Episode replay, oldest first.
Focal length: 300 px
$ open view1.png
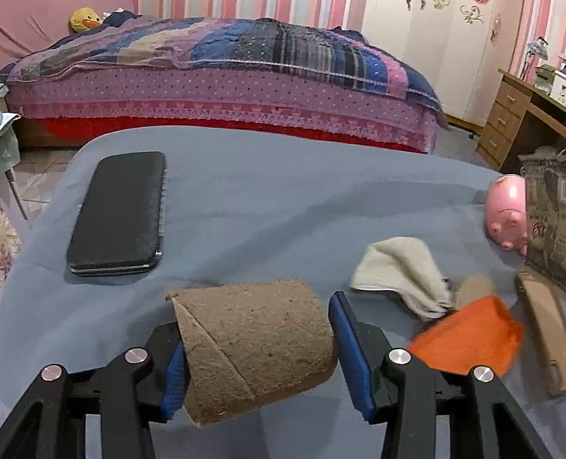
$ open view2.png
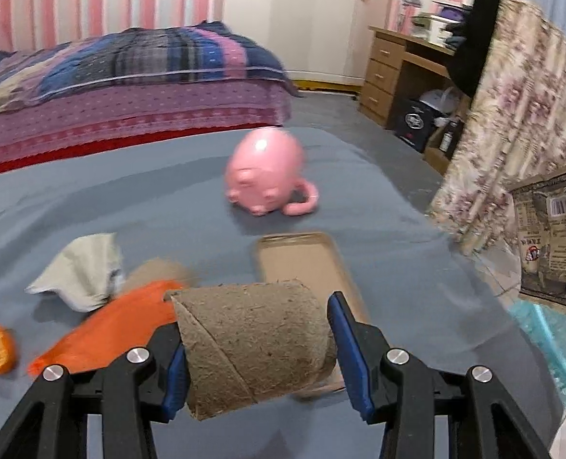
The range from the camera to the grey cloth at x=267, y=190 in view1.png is 29 centimeters.
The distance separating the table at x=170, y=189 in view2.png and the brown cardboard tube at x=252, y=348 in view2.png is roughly 28 centimeters.
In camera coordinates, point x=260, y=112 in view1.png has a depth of 108 centimeters.
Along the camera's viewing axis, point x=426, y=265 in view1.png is 22 centimeters out.
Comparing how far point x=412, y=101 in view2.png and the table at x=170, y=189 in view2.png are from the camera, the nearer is the table at x=170, y=189 in view2.png.
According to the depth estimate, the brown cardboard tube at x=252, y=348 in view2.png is 9 centimeters from the camera.
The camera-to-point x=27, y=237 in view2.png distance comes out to 23 centimeters.
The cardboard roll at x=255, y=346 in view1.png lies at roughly 9 centimeters from the camera.
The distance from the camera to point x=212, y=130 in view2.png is 113 centimeters.
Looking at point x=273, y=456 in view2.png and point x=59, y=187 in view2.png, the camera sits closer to point x=273, y=456 in view2.png.
